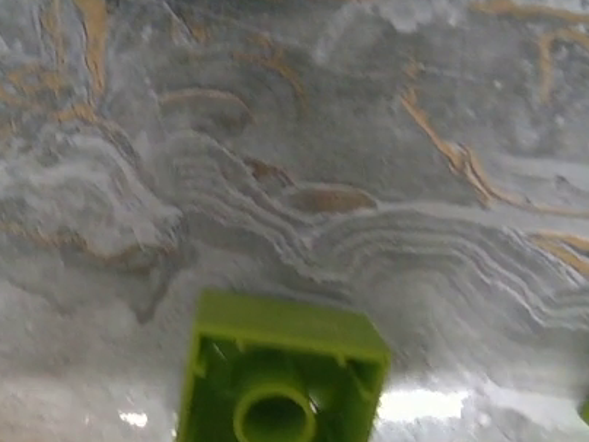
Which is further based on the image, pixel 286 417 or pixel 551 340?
pixel 551 340

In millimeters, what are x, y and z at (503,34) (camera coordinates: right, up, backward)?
(36, 32, -106)

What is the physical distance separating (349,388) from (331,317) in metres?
0.01

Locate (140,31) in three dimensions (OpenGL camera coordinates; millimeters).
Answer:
(-27, 33, -99)

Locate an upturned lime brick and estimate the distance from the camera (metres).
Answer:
(274, 404), 0.098 metres

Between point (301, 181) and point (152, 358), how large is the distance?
1.78 inches

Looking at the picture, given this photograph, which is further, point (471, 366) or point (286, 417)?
point (471, 366)

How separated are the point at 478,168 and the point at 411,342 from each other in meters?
0.04

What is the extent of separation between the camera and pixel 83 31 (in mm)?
98

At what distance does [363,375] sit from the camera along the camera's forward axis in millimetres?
94

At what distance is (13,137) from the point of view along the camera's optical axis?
0.328 ft

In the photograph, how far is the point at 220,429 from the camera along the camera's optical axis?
0.10 meters

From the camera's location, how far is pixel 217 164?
10.5 cm

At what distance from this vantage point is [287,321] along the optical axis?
9.7 centimetres

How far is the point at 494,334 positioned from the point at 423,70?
0.174 ft

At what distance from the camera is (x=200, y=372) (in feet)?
0.29

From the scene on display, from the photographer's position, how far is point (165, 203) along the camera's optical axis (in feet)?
0.34
